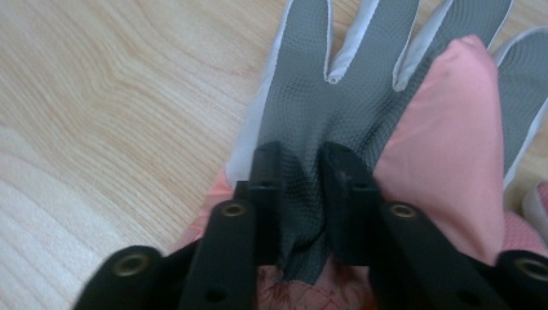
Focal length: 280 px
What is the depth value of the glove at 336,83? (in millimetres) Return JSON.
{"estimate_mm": 98}
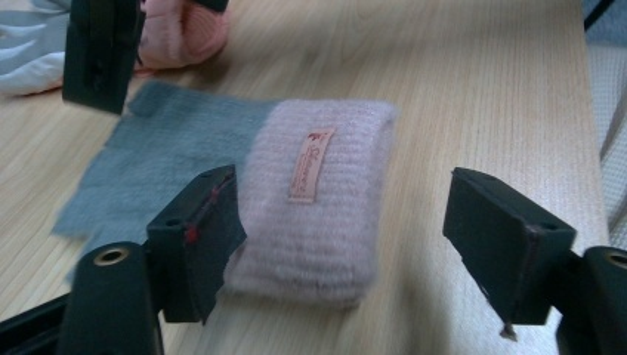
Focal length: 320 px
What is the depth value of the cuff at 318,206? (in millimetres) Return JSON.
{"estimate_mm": 124}
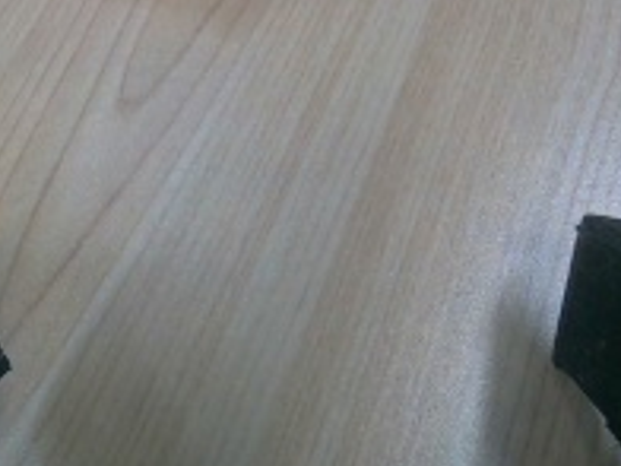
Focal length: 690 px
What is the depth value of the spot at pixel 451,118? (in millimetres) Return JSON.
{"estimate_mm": 126}
